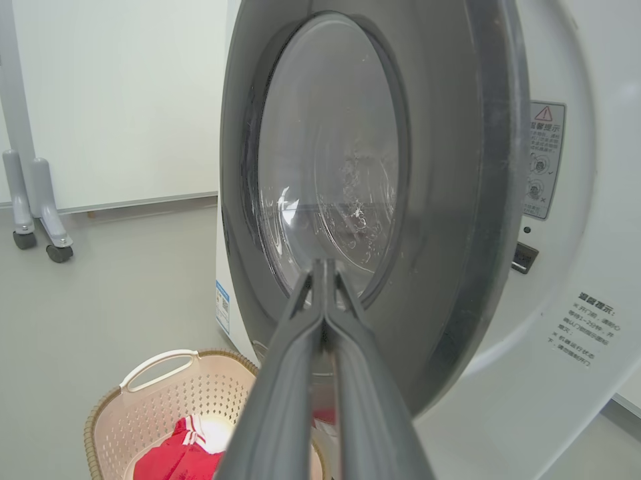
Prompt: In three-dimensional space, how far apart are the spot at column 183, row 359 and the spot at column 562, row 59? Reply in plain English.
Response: Measured point to point, the spot at column 183, row 359 and the spot at column 562, row 59 are 649 mm apart.

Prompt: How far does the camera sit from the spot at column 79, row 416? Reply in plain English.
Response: The z-distance from the camera to the spot at column 79, row 416 is 486 mm.

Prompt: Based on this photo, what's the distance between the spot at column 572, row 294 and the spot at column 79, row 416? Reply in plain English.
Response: The direct distance between the spot at column 572, row 294 and the spot at column 79, row 416 works out to 647 mm.

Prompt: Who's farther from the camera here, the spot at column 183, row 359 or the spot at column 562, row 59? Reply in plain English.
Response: From the camera's viewpoint, the farther of the spot at column 183, row 359 and the spot at column 562, row 59 is the spot at column 183, row 359.

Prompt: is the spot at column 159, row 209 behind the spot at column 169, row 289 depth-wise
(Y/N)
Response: Y

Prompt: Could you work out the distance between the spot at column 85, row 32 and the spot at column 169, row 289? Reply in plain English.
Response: The real-world distance between the spot at column 85, row 32 and the spot at column 169, row 289 is approximately 637 mm.

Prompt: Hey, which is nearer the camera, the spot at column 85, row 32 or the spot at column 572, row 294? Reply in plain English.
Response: Between the spot at column 85, row 32 and the spot at column 572, row 294, the one closer to the camera is the spot at column 572, row 294.

